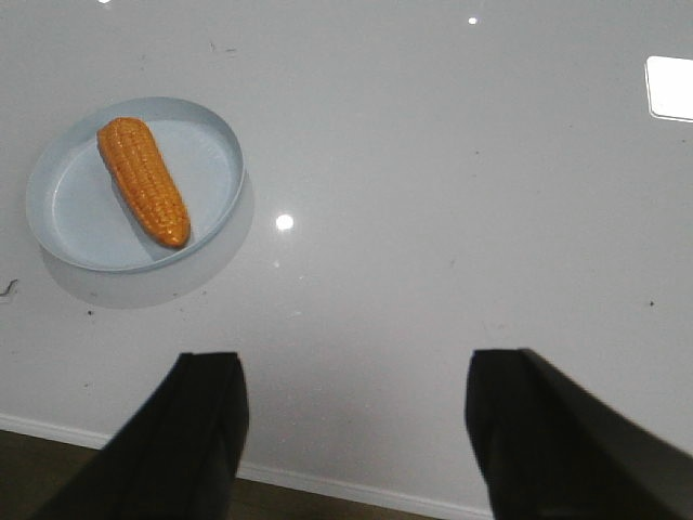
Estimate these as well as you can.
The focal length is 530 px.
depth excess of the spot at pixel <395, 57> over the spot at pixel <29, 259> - 4.2 inches
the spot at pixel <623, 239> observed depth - 17.1 inches
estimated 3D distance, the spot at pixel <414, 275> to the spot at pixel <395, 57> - 9.8 inches
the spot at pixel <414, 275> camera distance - 16.7 inches
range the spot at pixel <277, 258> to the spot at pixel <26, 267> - 8.1 inches
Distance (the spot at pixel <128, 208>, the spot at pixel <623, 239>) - 16.3 inches
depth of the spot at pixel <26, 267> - 17.3 inches
